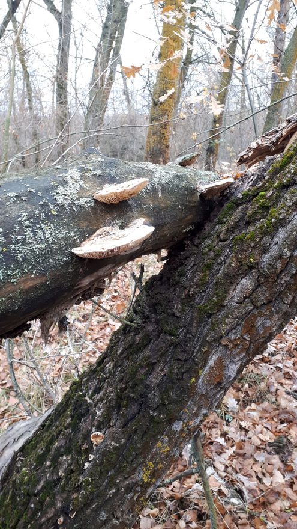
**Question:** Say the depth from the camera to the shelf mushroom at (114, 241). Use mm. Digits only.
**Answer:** 554

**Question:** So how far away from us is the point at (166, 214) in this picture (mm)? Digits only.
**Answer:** 676

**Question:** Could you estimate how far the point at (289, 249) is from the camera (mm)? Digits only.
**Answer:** 629

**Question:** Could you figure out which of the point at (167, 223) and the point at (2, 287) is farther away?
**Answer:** point at (167, 223)

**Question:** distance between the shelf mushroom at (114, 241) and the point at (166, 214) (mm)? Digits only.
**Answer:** 157

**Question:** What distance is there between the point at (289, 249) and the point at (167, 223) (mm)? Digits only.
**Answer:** 213

